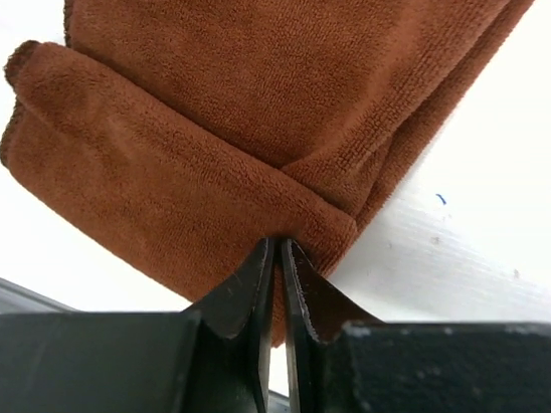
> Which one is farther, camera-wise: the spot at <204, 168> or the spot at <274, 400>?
The spot at <274, 400>
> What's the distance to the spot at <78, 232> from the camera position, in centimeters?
22.0 cm
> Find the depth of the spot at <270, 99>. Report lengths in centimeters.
14.7 cm
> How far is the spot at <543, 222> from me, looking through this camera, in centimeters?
14.7 cm
